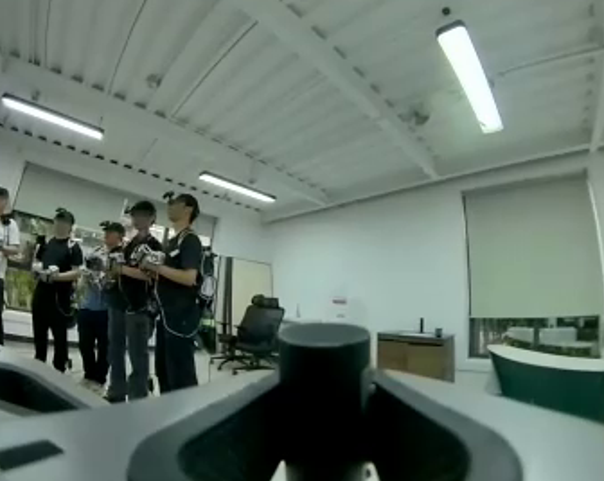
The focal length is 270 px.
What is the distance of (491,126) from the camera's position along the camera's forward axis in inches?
71.60

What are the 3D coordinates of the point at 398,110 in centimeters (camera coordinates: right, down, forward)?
(90.0, -124.8, 231.8)

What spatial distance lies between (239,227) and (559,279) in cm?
495.2

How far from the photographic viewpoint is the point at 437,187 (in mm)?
3353

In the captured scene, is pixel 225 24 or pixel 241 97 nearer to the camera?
pixel 225 24

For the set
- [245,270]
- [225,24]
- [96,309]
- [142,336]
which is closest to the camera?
[225,24]

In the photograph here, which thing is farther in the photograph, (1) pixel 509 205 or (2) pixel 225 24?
(1) pixel 509 205

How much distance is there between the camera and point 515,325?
8.058ft

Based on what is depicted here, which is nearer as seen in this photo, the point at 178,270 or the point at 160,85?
the point at 178,270

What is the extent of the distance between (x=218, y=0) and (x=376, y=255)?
135.65 inches

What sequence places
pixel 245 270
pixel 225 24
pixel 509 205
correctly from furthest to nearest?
pixel 245 270 > pixel 509 205 > pixel 225 24

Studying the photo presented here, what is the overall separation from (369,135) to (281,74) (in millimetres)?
1191

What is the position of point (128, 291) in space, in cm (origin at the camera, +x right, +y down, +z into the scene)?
(-136.1, 40.1, 195.0)

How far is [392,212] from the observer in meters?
3.767

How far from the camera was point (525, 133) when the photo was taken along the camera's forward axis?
2212 mm

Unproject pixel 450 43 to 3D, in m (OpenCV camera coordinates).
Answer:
(0.842, -1.156, 1.222)

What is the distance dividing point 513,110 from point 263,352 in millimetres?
3970

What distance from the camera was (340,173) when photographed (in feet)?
12.164

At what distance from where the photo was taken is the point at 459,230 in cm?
306.1

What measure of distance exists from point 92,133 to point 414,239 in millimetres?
4058

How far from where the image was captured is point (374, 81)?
2021 mm

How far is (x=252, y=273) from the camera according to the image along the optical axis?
4.902m

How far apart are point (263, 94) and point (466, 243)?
2.847 m
